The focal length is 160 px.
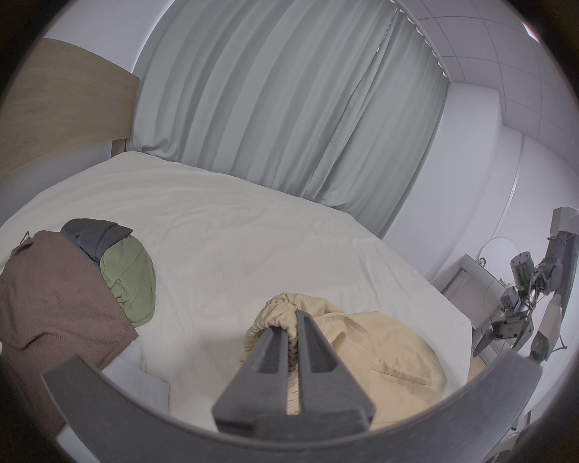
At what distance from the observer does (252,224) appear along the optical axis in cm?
52.7

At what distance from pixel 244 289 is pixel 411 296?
2.101ft

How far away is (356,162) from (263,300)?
1.42m

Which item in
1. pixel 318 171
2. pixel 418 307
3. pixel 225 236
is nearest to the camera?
pixel 225 236

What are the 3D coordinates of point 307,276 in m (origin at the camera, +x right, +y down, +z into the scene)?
(0.048, 0.116, 0.399)

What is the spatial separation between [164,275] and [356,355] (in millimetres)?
310

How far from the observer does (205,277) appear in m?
0.27

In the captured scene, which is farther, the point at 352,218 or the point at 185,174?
the point at 352,218

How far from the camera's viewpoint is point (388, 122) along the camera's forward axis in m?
1.14

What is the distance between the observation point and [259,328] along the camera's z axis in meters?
0.08

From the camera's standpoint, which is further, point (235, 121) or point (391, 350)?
point (235, 121)

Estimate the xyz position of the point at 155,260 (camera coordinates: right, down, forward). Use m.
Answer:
(-0.256, 0.055, 0.238)

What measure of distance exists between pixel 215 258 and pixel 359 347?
307mm

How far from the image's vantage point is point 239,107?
0.80 m

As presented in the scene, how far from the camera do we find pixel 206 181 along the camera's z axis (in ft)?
2.38

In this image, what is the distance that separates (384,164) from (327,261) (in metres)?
1.46

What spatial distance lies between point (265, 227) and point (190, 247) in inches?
10.82

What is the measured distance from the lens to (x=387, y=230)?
1.91m

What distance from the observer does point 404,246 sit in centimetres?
170.9

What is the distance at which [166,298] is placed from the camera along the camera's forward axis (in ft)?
0.64

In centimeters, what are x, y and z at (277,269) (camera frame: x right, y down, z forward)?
(-2.9, 9.3, 37.7)

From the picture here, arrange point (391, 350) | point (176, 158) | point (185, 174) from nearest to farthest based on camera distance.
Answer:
point (391, 350)
point (185, 174)
point (176, 158)

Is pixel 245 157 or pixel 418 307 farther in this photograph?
pixel 245 157
